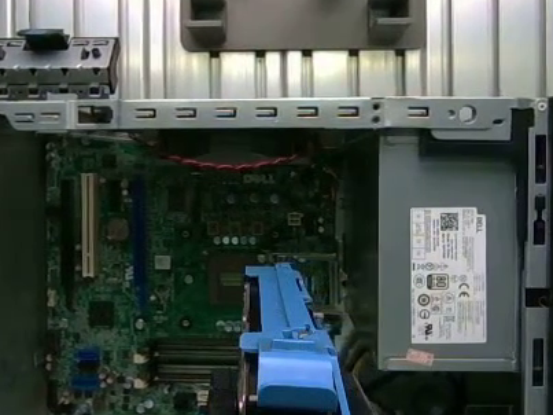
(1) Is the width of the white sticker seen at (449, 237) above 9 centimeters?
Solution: Nope
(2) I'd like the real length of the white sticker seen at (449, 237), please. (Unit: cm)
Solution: The estimate for the length of the white sticker seen at (449, 237) is 7.7 centimeters.
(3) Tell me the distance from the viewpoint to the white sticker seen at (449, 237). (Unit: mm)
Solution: The estimated depth of the white sticker seen at (449, 237) from the camera is 308 millimeters.
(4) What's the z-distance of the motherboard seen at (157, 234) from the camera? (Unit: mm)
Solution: The motherboard seen at (157, 234) appears at a camera distance of 457 millimeters.
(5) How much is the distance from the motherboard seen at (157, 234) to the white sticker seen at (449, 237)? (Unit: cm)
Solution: A straight line from the motherboard seen at (157, 234) to the white sticker seen at (449, 237) would be 24.4 centimeters long.
